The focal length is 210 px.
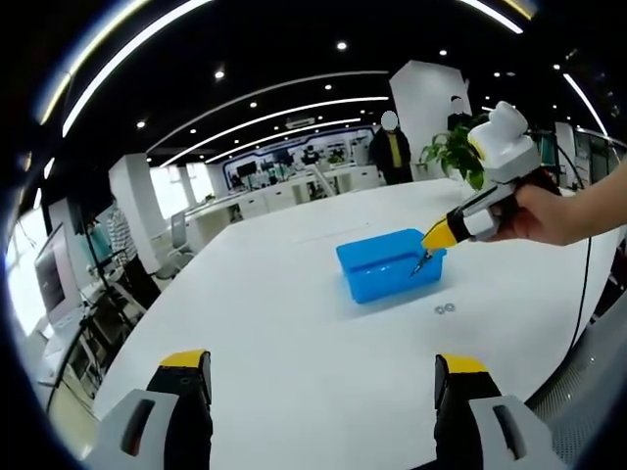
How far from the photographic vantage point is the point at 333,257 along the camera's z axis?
476 millimetres

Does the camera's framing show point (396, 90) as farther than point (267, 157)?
No

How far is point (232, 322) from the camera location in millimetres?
330

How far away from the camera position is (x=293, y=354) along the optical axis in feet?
0.815

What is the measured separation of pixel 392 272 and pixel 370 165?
2701 millimetres

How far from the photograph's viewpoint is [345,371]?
211 mm

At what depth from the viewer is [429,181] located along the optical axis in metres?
1.068

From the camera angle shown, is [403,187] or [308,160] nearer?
[403,187]

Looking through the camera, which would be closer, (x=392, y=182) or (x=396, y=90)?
(x=392, y=182)

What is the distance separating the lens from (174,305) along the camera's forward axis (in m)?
0.420

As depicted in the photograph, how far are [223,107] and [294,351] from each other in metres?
4.181

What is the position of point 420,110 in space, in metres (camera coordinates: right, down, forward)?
(1.594, -2.437, 2.570)

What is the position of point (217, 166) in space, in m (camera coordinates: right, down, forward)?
(-3.183, -2.581, 5.048)

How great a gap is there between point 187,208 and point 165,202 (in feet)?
2.999

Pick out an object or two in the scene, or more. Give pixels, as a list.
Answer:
- blue container (386, 263)

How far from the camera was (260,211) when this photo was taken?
267.0cm

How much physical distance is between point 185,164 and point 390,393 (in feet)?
22.482

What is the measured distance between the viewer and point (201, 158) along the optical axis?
483.1 cm
